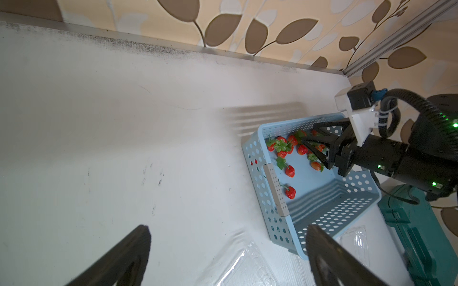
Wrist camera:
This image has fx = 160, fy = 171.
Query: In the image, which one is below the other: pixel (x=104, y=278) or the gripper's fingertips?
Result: Pixel (x=104, y=278)
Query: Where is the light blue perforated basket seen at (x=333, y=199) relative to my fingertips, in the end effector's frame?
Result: Right 27.2 centimeters; down 22.3 centimeters; forward 24.5 centimeters
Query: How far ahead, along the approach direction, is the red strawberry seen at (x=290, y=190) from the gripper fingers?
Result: About 20.8 centimeters
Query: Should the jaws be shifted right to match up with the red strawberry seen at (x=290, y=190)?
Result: Yes
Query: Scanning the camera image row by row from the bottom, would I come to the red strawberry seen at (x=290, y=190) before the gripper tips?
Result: No
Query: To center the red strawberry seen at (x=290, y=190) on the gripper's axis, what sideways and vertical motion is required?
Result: Right 13.6 centimeters; down 16.1 centimeters
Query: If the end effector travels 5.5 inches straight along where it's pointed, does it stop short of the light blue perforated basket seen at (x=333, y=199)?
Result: Yes
